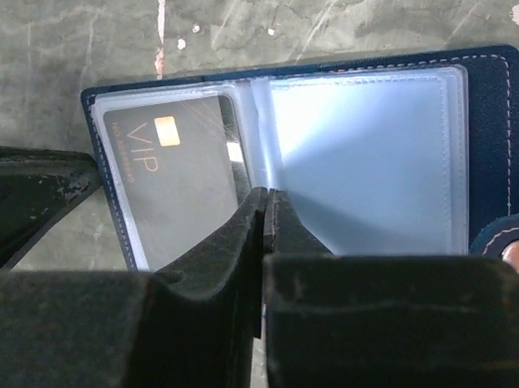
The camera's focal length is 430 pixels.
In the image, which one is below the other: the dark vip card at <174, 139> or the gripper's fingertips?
the gripper's fingertips
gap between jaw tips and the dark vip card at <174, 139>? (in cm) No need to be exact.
about 5 centimetres
